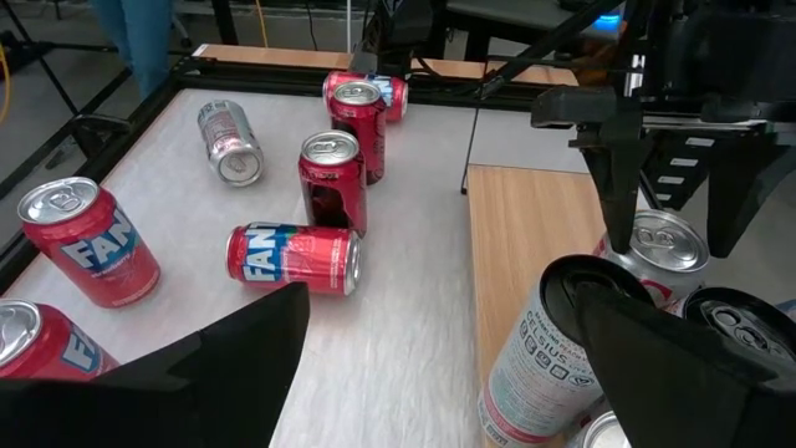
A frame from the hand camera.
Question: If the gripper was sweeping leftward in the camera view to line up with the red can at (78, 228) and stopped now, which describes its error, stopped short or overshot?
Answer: stopped short

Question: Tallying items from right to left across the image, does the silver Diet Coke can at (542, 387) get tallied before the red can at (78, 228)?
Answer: yes

